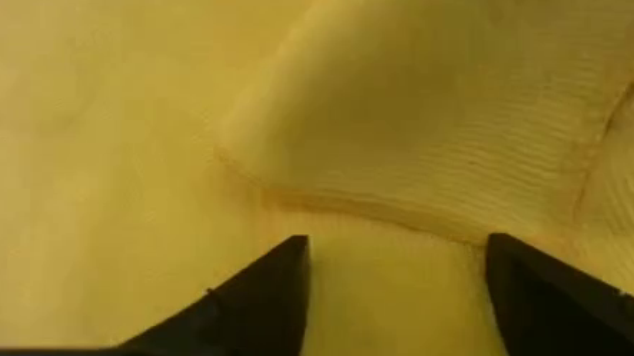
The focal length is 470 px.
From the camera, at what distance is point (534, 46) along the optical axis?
0.106 meters

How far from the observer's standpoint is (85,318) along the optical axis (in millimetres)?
117

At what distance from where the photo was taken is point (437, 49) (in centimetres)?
10.8

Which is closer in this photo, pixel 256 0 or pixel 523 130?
pixel 523 130

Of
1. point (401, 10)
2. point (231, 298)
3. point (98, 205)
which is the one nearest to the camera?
point (231, 298)

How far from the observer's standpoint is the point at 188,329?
2.51 inches

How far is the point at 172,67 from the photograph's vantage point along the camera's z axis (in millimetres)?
149

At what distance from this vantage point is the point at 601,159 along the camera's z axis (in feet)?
0.350

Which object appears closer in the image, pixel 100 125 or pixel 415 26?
pixel 415 26

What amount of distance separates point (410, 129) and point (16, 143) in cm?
11.9

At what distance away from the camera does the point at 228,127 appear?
0.427 feet

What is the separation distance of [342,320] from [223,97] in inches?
2.92

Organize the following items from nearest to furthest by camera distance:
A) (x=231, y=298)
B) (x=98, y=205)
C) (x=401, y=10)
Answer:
(x=231, y=298) → (x=401, y=10) → (x=98, y=205)

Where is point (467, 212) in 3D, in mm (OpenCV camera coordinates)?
(37, 8, 112)

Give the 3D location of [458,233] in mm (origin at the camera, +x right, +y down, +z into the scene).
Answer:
(35, 14, 113)

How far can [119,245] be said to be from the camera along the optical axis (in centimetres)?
12.7

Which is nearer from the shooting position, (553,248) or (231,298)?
(231,298)

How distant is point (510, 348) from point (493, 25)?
72 mm

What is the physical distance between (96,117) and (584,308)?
0.140 metres

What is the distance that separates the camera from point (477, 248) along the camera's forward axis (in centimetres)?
11.2

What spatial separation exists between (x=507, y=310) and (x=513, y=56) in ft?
0.195

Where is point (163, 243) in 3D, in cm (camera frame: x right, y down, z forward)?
(-4.0, 1.7, 12.5)
